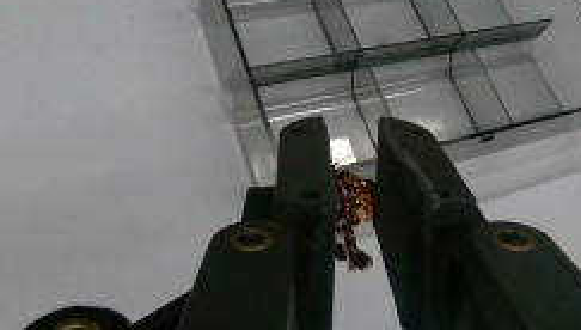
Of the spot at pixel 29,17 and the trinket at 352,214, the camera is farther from the spot at pixel 29,17.
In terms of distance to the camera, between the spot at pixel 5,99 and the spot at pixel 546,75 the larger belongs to the spot at pixel 546,75.
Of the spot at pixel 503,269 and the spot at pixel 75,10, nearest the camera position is the spot at pixel 503,269.
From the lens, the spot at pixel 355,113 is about 25 centimetres away.
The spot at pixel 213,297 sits 6 centimetres from the camera.
